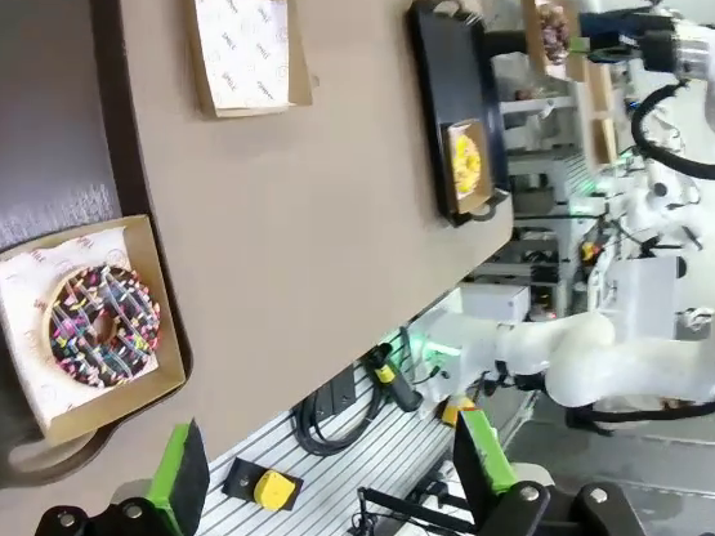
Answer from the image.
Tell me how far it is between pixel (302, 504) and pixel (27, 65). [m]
0.745 meters

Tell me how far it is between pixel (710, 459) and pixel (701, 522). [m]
0.592 meters

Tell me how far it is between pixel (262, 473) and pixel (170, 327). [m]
0.395 meters

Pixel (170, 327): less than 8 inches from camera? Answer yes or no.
no

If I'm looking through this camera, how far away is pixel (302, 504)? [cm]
73.1 centimeters

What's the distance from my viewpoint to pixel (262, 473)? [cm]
65.0 centimeters

